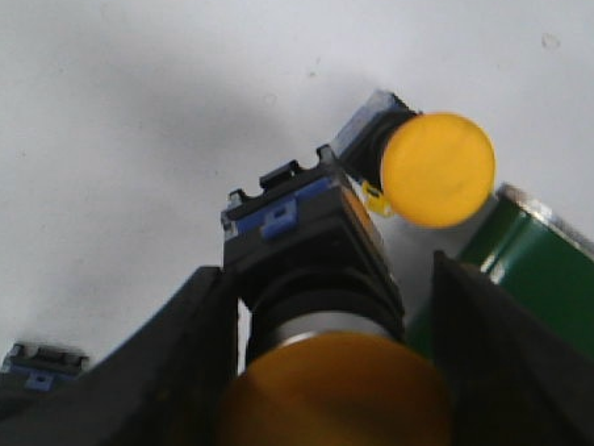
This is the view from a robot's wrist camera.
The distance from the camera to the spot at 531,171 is 28.8 cm.
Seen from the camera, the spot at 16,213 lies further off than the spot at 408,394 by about 14.9 cm.
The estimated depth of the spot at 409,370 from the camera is 10.6 cm.
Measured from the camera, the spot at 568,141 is 28.7 cm away.
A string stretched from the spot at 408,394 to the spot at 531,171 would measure 20.8 cm.
